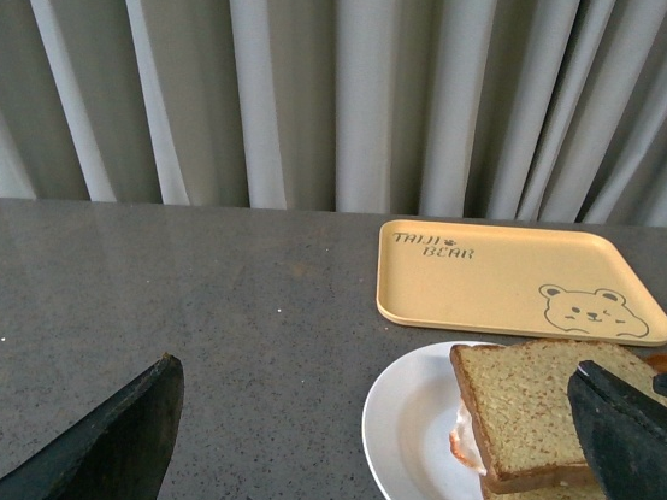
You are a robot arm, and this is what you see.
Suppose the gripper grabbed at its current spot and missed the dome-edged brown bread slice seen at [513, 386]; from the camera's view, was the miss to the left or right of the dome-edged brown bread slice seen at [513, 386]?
left

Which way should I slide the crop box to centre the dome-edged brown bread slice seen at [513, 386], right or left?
right

